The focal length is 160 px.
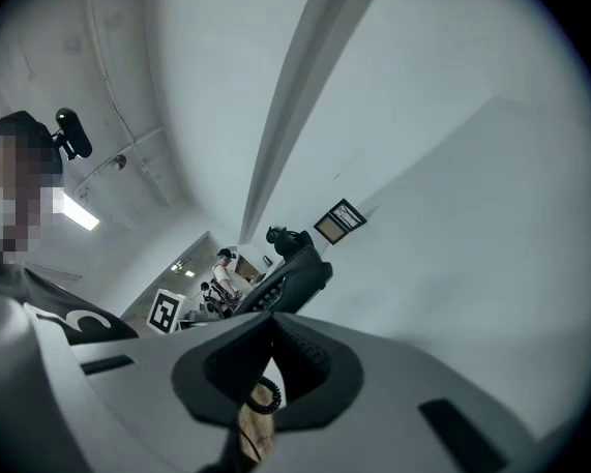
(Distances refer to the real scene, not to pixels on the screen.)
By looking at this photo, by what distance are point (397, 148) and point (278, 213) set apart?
1.14 m

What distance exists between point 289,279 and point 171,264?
288.9 centimetres

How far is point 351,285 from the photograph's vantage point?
0.43 metres

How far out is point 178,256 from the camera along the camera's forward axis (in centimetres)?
223.9

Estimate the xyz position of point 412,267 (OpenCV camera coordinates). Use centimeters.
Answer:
(23.7, 6.2, 27.9)

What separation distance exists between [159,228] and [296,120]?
2.90 metres

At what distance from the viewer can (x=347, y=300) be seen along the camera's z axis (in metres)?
0.39

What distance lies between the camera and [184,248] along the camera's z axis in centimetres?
232.0

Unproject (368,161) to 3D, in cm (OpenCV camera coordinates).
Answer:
(37.3, -37.2, 71.6)

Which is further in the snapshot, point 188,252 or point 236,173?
point 188,252

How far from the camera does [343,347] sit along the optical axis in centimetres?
6.2

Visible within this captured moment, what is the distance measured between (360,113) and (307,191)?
621 mm

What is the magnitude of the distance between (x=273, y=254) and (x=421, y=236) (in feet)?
7.31

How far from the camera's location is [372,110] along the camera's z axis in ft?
1.75

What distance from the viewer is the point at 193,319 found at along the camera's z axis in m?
0.18

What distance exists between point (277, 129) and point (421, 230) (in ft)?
2.94

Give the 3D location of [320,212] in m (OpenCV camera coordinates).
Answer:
(0.190, -0.182, 1.187)

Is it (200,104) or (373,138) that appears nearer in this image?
(373,138)

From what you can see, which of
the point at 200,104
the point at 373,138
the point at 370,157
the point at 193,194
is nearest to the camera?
the point at 373,138

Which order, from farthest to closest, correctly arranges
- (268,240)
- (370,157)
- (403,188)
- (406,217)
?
(268,240) > (370,157) > (403,188) > (406,217)

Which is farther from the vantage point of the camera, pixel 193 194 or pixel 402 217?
pixel 193 194

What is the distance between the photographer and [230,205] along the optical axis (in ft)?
5.60

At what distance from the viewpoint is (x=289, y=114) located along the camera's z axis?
0.74 metres
